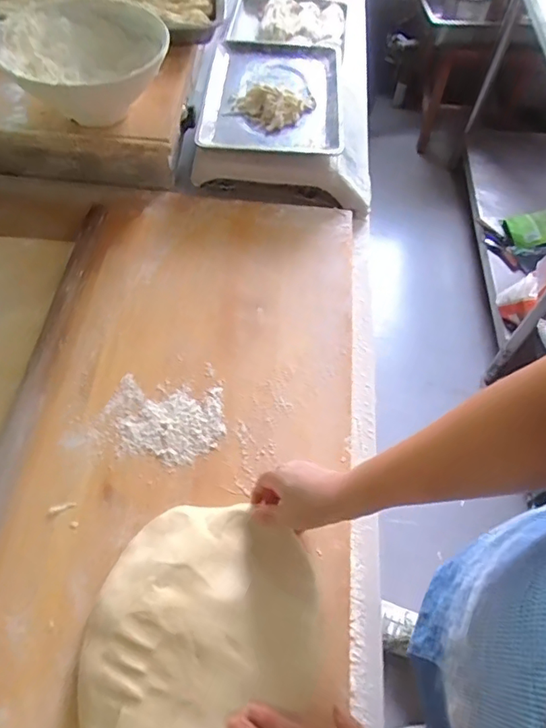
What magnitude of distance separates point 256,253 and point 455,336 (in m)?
1.008

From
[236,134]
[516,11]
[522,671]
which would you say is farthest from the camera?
[516,11]

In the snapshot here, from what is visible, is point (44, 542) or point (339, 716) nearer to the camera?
point (339, 716)

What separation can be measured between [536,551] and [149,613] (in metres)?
0.359

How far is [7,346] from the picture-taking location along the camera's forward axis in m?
0.668

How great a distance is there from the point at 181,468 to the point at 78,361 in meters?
0.203

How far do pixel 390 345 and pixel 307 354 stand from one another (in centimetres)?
93.7

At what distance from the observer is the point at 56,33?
64.3cm

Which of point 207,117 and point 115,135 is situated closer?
point 115,135

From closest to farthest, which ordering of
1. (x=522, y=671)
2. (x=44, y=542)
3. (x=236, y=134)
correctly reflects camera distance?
(x=522, y=671)
(x=44, y=542)
(x=236, y=134)

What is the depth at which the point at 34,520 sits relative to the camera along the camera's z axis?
57.3cm

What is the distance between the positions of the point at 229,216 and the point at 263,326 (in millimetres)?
217

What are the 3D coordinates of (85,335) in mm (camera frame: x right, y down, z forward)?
(-254, -39, 691)

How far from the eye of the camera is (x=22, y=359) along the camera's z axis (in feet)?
2.178

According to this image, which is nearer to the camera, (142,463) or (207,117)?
(142,463)

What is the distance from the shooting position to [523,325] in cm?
131.8

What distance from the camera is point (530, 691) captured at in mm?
321

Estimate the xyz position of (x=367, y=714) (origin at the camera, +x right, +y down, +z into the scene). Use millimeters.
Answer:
(97, 360, 524)

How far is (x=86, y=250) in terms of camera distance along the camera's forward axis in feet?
2.459

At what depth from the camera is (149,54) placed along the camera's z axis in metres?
0.628

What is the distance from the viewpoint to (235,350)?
71.2cm

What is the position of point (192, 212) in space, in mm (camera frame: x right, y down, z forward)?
(-129, -243, 820)

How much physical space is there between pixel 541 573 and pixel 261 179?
2.296 ft
